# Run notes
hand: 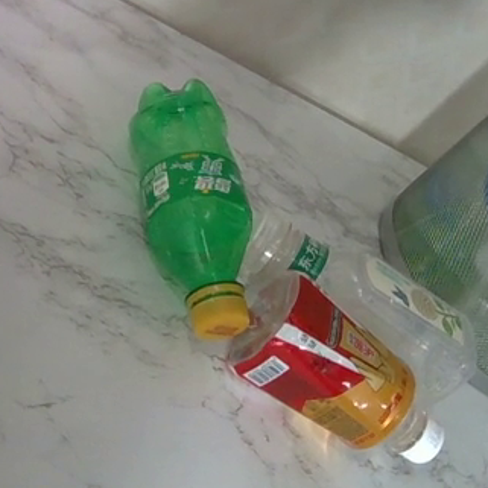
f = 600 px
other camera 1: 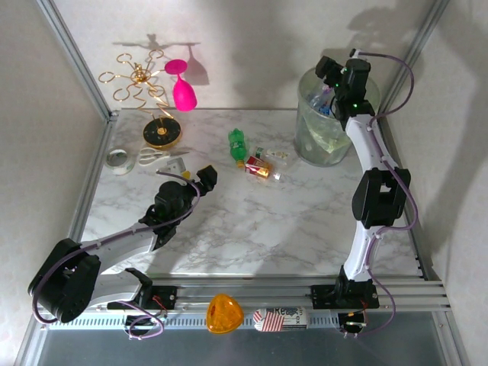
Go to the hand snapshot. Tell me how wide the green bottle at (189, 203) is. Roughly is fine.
Something like 59 mm.
